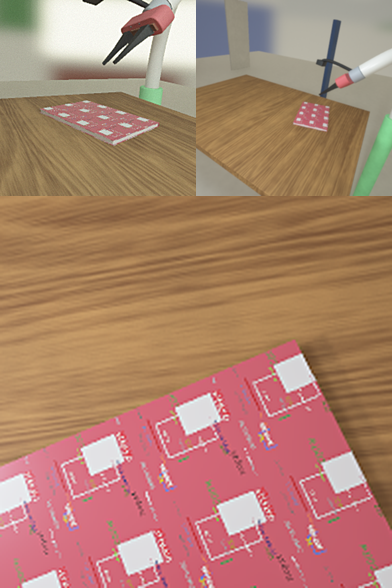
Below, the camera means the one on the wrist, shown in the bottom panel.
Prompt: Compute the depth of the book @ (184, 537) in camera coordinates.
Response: 23.2 cm

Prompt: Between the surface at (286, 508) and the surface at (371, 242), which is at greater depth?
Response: The surface at (371, 242)

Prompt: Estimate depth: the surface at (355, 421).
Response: 25.8 cm

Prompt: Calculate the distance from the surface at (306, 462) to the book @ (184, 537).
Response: 8.2 cm

